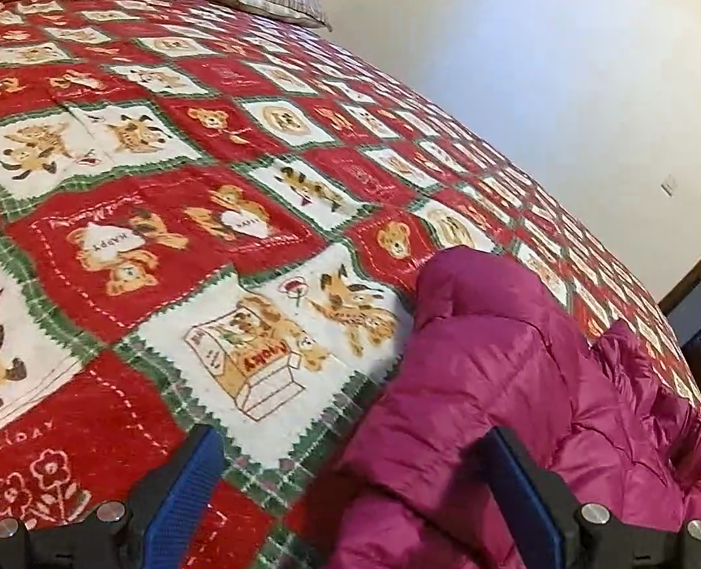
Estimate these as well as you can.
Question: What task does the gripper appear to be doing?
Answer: Handling a puffy padded item on a bed

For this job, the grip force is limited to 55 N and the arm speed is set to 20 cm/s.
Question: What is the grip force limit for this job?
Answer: The grip force limit is 55 N.

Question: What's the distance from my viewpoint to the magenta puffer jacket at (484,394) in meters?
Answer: Depth: 0.124 m.

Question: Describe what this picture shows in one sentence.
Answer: A gripper with two blue-padded fingers is over a bed with a patterned cover, next to a puffy, magenta padded item.

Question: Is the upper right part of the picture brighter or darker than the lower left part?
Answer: The upper right part is brighter.

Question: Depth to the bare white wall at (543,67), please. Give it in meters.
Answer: About 1.699 m from the camera.

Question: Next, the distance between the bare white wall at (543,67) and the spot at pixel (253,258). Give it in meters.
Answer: About 2.146 m.

